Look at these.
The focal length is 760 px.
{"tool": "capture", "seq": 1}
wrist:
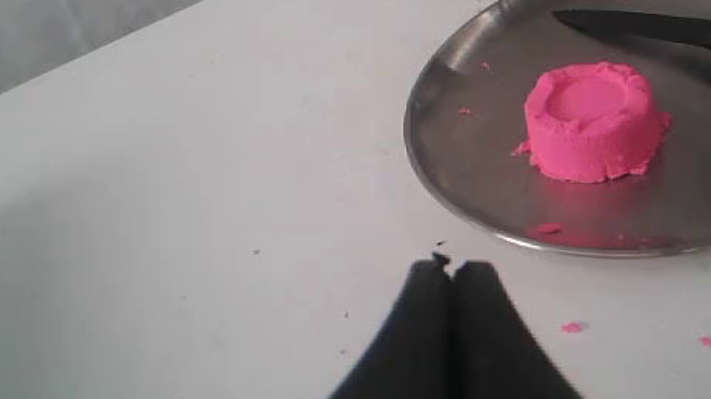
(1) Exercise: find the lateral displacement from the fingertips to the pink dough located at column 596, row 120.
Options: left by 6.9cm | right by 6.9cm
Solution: right by 6.9cm
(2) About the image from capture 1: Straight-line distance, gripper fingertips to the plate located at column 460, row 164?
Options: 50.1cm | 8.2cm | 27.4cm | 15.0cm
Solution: 27.4cm
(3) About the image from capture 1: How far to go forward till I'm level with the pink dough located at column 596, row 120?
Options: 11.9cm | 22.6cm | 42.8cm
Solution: 22.6cm
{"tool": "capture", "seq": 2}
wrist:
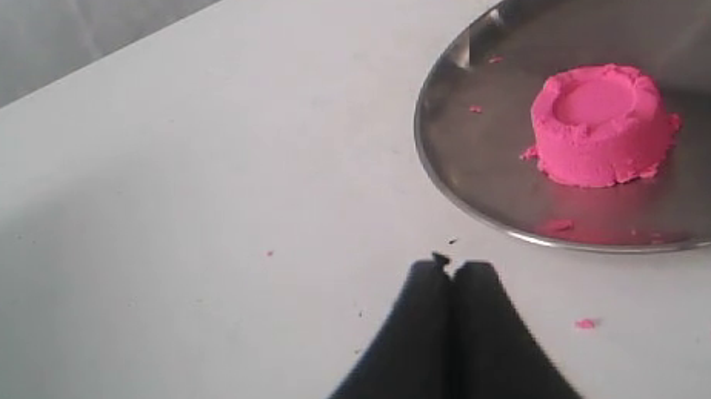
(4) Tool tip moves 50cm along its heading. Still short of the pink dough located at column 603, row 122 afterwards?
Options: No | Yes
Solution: No
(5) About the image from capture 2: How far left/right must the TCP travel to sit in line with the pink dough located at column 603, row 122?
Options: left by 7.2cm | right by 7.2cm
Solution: right by 7.2cm
